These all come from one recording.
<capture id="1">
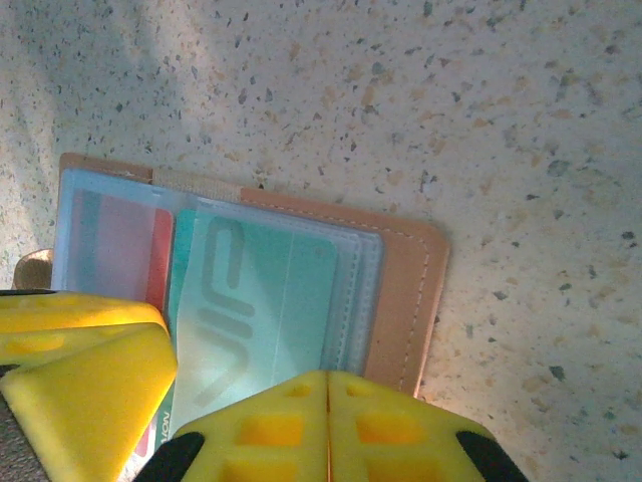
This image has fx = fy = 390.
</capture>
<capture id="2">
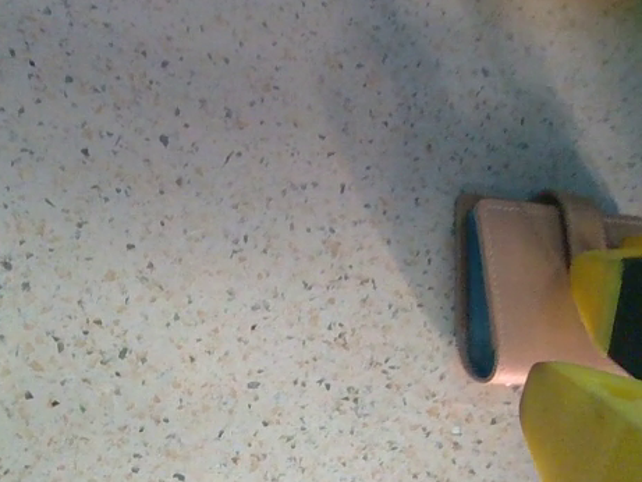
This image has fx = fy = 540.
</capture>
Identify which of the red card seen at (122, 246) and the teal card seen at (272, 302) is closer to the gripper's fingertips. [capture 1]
teal card
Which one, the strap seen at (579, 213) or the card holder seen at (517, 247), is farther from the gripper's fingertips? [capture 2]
strap
